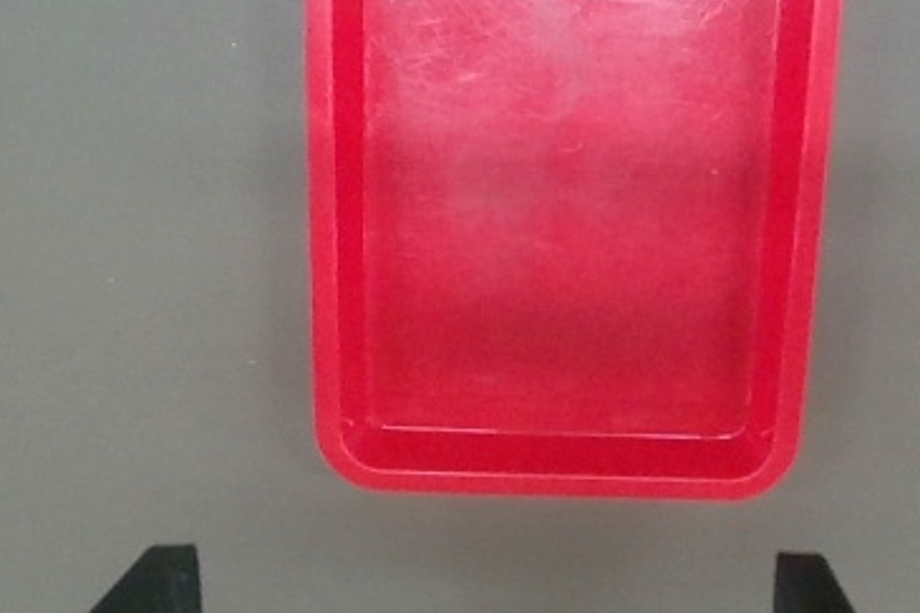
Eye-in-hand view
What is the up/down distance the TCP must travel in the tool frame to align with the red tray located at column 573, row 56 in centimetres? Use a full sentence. The up/down offset of the red tray located at column 573, row 56 from the tool axis, in the gripper frame, is 10.3 cm up.
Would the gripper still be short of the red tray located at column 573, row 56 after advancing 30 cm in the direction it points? yep
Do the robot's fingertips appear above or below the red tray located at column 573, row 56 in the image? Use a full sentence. In the image, the robot's fingertips are below the red tray located at column 573, row 56.
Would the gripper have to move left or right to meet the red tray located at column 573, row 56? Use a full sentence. Compared with the jaws, the red tray located at column 573, row 56 is off to the right.
